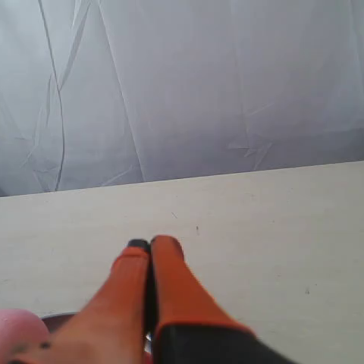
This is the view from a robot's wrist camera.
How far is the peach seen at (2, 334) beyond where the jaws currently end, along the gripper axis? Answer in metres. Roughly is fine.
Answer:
0.15 m
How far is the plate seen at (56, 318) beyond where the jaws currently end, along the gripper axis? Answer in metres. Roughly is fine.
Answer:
0.24 m
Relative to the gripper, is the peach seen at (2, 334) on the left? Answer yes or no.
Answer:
yes
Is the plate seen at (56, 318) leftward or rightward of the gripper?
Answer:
left
